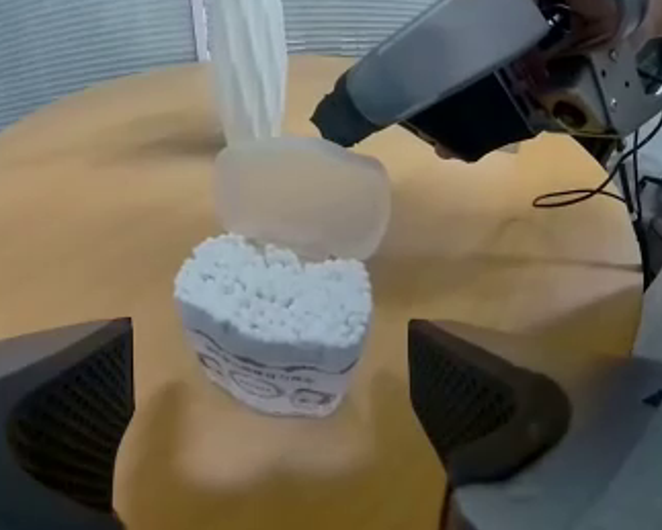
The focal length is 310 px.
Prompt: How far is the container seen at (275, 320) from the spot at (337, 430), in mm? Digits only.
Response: 78

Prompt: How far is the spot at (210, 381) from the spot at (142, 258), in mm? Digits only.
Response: 106

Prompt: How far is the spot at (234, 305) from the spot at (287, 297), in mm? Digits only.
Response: 18

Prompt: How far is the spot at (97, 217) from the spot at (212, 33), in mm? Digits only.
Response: 194

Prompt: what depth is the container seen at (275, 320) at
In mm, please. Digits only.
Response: 100

